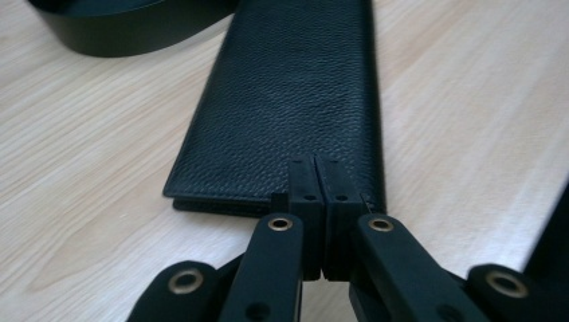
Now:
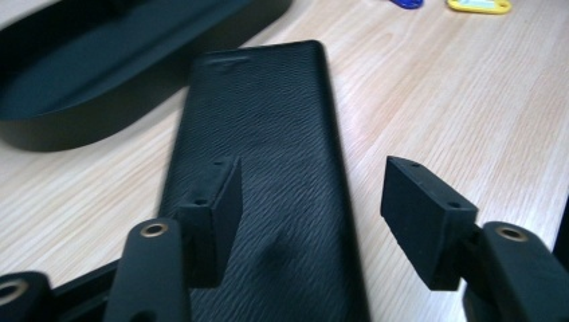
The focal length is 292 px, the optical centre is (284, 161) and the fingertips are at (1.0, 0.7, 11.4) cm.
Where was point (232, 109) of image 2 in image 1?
[279, 23]
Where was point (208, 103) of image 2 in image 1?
[256, 17]
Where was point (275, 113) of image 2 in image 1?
[318, 28]
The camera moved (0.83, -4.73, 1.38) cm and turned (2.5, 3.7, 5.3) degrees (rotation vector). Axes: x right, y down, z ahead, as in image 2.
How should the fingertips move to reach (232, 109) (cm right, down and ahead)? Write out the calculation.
In image 1: (279, 23)
Lens distortion: small
Without the rotation = (279, 23) rotated by (-2.5, -3.7, -5.3) degrees = (248, 40)
Parallax in y = 40 - 109 = -69 px
Pixels from centre = 40 - 161 = -121 px
Depth = (focal length × move down - pixels from centre × move ahead) / parallax = (292 × (-4.73) - (-121) × 1.38) / (-69) = (-1381.16 - (-166.98)) / (-69) = -1214.18 / (-69) = 17.6 cm
Right of the camera = (x - centre x) × depth / focal length = (232 - 284) × 17.6 / 292 = -3.1 cm
Down from the camera = (y - centre y) × depth / focal length = (109 - 161) × 17.6 / 292 = -3.1 cm
Offset = (right, down, depth) - fingertips = (-3.1, -3.1, 17.6) - (1.0, 0.7, 11.4) = (-4.1, -3.8, 6.2) cm
Would the fingertips close on that exact spot? no
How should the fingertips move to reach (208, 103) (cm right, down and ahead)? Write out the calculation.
In image 1: (256, 17)
Lens distortion: small
Without the rotation = (256, 17) rotated by (-2.5, -3.7, -5.3) degrees = (225, 35)
Parallax in y = 35 - 103 = -68 px
Pixels from centre = 35 - 161 = -126 px
Depth = (focal length × move down - pixels from centre × move ahead) / parallax = (292 × (-4.73) - (-126) × 1.38) / (-68) = (-1381.16 - (-173.88)) / (-68) = -1207.28 / (-68) = 17.8 cm
Right of the camera = (x - centre x) × depth / focal length = (208 - 284) × 17.8 / 292 = -4.6 cm
Down from the camera = (y - centre y) × depth / focal length = (103 - 161) × 17.8 / 292 = -3.5 cm
Offset = (right, down, depth) - fingertips = (-4.6, -3.5, 17.8) - (1.0, 0.7, 11.4) = (-5.6, -4.2, 6.4) cm
Would the fingertips close on that exact spot? no
